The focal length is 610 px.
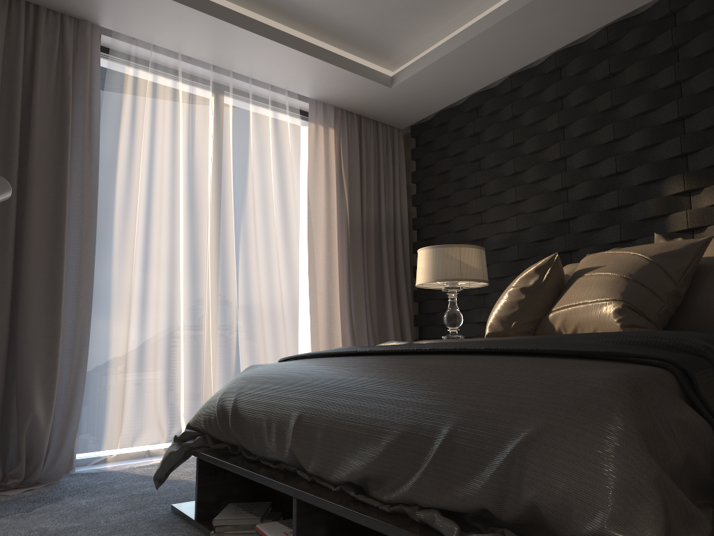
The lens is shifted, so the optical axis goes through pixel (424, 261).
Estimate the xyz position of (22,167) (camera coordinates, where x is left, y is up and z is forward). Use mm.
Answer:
(2110, 497, 3222)

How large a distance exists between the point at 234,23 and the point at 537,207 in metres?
2.15

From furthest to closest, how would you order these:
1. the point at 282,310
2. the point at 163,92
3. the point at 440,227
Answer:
the point at 440,227 → the point at 282,310 → the point at 163,92

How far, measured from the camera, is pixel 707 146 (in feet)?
10.2

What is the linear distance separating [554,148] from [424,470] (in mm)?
3050

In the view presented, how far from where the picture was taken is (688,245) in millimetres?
2308

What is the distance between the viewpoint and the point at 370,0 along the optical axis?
3.66 meters

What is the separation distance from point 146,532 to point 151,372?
1.60m

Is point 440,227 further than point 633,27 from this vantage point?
Yes

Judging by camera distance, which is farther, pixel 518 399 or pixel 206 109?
pixel 206 109

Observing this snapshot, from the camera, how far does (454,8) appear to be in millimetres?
3770

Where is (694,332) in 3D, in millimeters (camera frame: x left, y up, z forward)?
(-742, -194, 1688)

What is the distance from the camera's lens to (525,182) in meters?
4.13

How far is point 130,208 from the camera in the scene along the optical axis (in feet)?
11.7

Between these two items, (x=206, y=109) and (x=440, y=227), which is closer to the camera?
(x=206, y=109)

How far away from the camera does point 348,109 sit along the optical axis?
191 inches

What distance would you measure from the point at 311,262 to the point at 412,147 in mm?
1494

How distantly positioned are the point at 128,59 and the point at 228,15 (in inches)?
27.0

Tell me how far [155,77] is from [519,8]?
225cm

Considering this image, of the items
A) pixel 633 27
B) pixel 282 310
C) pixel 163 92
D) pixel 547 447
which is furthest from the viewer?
pixel 282 310

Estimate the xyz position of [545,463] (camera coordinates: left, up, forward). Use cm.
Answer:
(-20, -33, 100)

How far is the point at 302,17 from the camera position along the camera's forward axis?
151 inches

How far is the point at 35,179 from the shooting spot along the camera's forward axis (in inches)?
124
